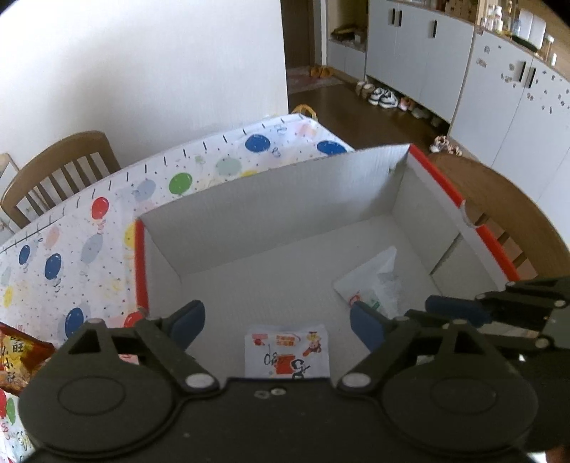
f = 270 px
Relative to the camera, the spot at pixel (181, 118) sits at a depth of ninety-nine centimetres.
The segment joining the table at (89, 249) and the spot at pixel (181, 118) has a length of eighty-six centimetres.
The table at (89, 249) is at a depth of thirty-two centimetres.
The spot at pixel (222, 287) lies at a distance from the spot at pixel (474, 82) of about one hundred eighty-four centimetres.
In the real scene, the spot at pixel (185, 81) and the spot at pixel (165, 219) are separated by ninety-four centimetres, point to point.
